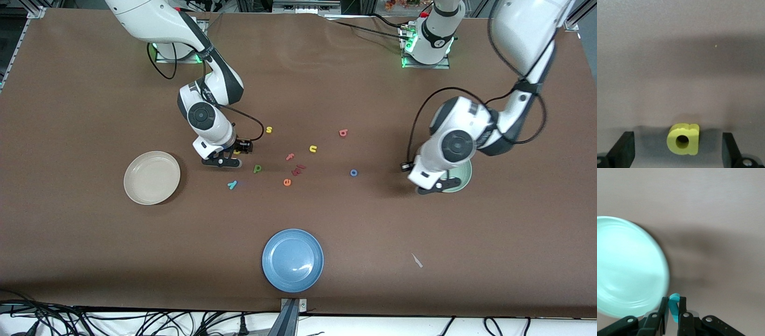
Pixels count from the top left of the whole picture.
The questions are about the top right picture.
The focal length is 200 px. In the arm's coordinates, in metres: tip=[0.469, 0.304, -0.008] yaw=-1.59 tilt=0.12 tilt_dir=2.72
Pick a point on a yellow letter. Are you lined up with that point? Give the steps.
Yellow letter: pixel (683, 139)
Going straight down, the gripper lands at: (679, 141)
Gap right in the picture ≈ 0.004 m
Gap up in the picture ≈ 0.003 m
Picture right, in the arm's axes = (cos(yaw), sin(yaw)) = (cos(-1.59), sin(-1.59)) = (-0.019, -1.000)
Picture up, in the arm's axes = (-sin(yaw), cos(yaw)) = (1.000, -0.019)
Move = gap right × picture right + gap up × picture up = 0.004 × (-0.019, -1.000) + 0.003 × (1.000, -0.019) = (0.003, -0.004) m
Goal = tip + move = (0.469, 0.304) + (0.003, -0.004) = (0.472, 0.300) m
Distance to move = √(0.003² + (-0.004)²) = 0.005 m
Lined up (within 0.02 m)? 0.005 < 0.02, so yes
